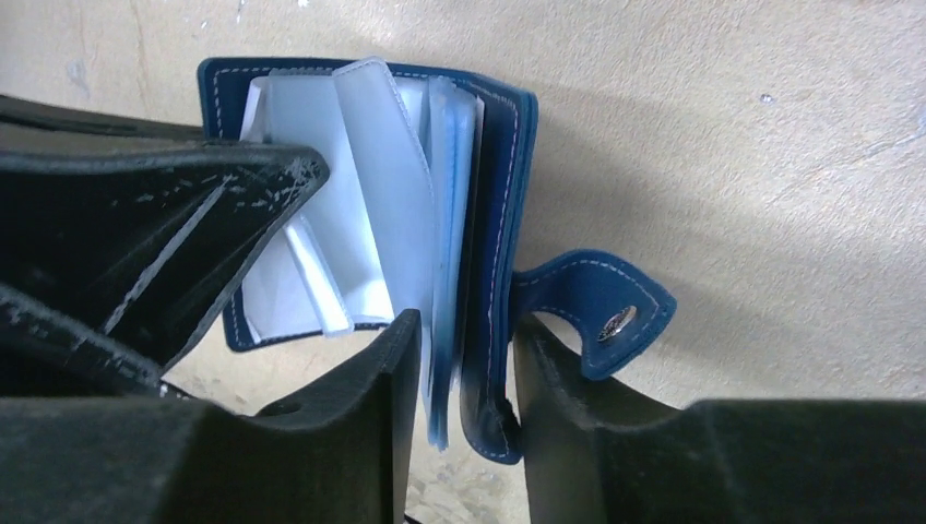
> The shiny metal snap at (615, 324): left or right of the hand?
right
> The card holder at (586, 286): left or right of the hand?
right
